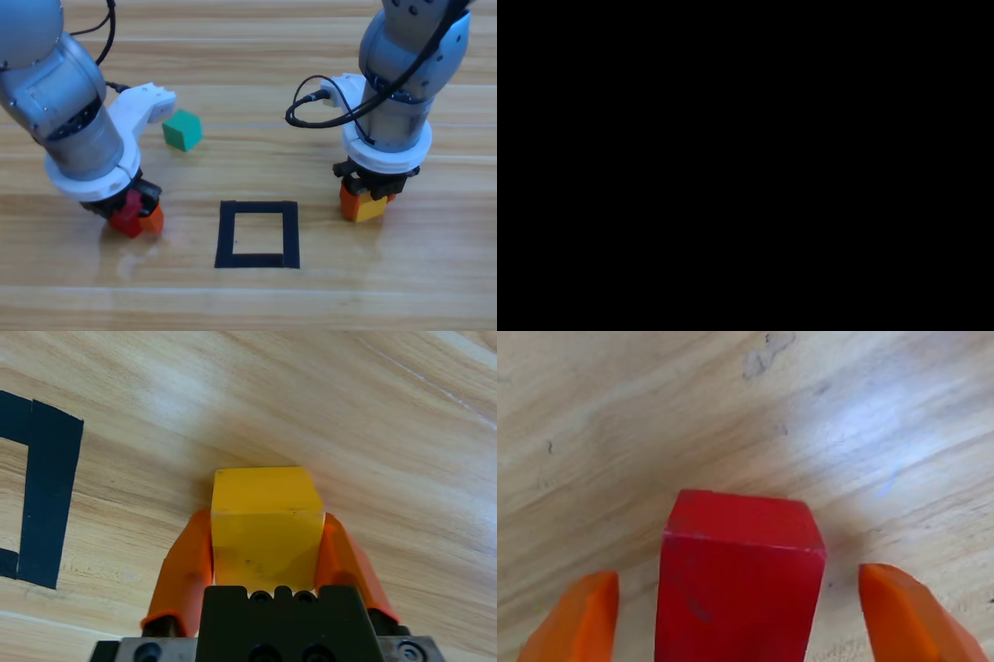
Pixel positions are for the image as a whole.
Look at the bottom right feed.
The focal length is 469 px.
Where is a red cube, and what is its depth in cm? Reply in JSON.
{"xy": [738, 584], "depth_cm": 11.5}
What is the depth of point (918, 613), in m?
0.11
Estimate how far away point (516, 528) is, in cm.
15.8
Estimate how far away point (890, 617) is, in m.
0.12
